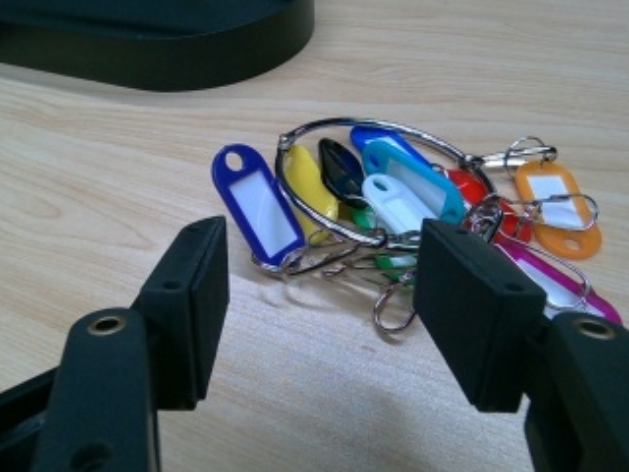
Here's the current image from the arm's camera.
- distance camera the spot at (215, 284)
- 8.8 cm.
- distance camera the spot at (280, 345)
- 13.5 cm.
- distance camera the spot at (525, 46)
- 25.5 cm.
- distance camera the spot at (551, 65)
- 24.0 cm.
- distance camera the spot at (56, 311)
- 14.3 cm.
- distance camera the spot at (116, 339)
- 6.3 cm.
